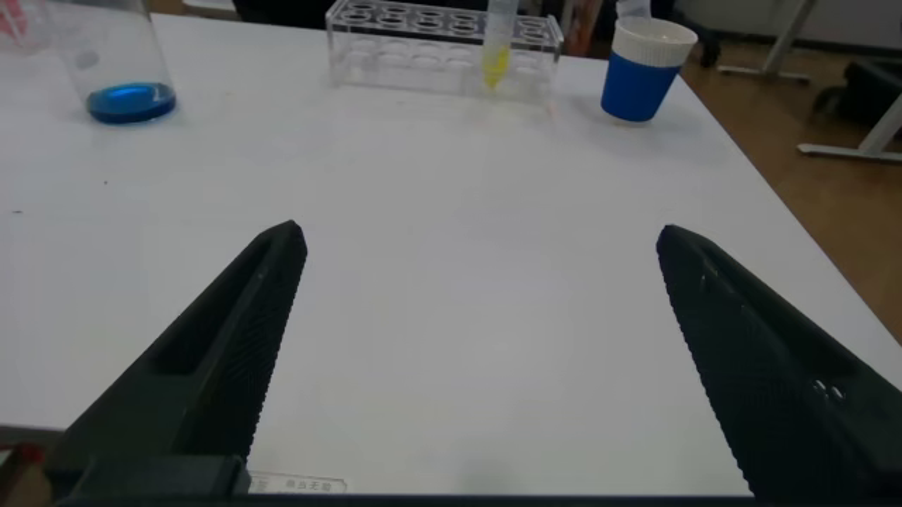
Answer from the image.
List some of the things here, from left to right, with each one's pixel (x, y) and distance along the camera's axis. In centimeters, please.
1. glass beaker: [110, 52]; 37.0 cm
2. clear test tube rack: [371, 42]; 58.0 cm
3. plastic test tube: [499, 28]; 45.8 cm
4. blue paper cup: [647, 54]; 42.9 cm

